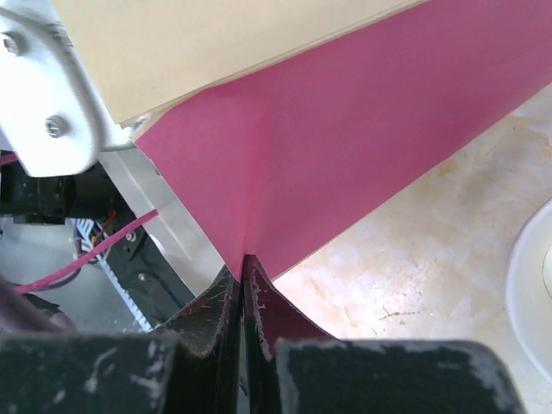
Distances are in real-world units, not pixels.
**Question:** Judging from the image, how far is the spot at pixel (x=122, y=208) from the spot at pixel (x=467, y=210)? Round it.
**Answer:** The distance is about 39 cm.

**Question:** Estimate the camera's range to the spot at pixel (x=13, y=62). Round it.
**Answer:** It's 8 cm away.

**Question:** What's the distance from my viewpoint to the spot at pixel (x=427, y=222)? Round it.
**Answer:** Approximately 29 cm.

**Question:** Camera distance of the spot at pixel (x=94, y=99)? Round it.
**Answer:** The spot at pixel (x=94, y=99) sits about 9 cm away.

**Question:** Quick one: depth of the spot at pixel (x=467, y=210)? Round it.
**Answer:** It's roughly 28 cm from the lens.

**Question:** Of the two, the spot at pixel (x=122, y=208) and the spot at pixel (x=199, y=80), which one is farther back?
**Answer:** That would be the spot at pixel (x=122, y=208).

